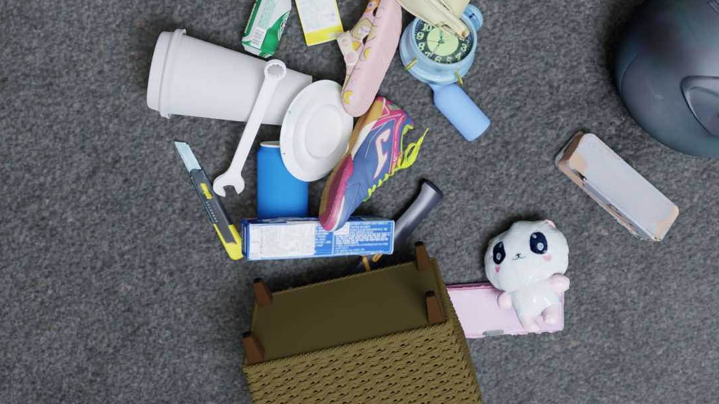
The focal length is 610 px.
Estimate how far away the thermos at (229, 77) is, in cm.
90.9
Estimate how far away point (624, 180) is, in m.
0.973
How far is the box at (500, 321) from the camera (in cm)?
102.9
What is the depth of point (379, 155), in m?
0.862
